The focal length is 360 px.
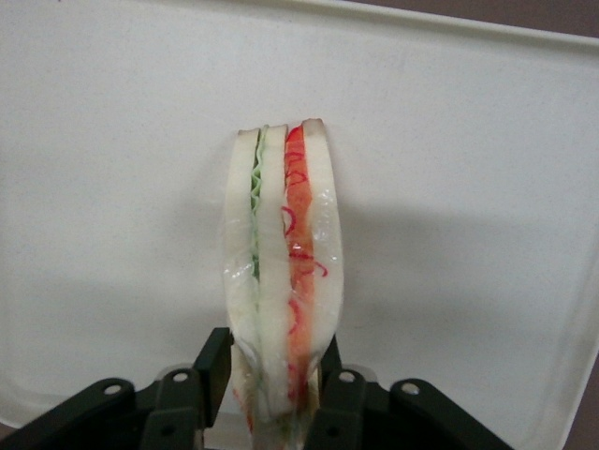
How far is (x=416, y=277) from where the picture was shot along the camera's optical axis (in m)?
0.218

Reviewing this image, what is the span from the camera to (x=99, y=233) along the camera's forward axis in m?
0.211

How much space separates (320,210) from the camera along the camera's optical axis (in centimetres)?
16.0

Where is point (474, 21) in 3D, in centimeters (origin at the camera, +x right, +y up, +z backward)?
(8.7, 10.5, -18.2)

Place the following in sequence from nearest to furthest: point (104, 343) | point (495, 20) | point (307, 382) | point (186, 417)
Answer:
point (186, 417) < point (307, 382) < point (495, 20) < point (104, 343)

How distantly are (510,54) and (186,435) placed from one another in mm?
221

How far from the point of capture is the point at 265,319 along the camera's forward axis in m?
0.136

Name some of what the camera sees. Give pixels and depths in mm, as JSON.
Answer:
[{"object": "sandwich", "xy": [282, 272], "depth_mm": 146}, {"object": "cream tray", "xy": [468, 187], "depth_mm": 205}]

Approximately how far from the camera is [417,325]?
225mm

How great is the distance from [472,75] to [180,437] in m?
0.206

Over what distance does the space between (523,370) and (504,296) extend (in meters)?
0.055

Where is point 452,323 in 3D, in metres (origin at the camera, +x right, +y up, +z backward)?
(0.094, -0.058, -0.225)

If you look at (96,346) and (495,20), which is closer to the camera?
(495,20)

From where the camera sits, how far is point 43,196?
20.6 cm

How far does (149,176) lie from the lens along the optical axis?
0.668 ft

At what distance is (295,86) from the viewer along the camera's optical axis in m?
0.193

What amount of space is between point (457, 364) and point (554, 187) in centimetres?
12.1

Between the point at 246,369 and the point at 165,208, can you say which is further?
the point at 165,208
